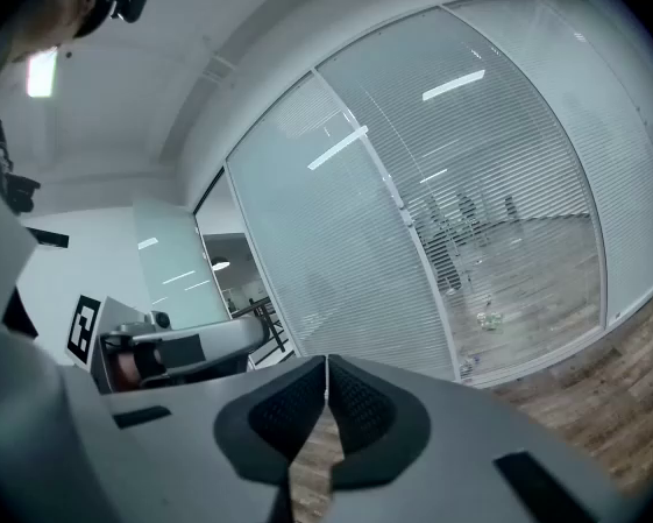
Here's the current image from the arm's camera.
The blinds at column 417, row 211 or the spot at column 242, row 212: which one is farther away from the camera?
spot at column 242, row 212
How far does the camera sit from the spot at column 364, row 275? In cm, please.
104.0
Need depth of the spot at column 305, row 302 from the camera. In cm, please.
127.6
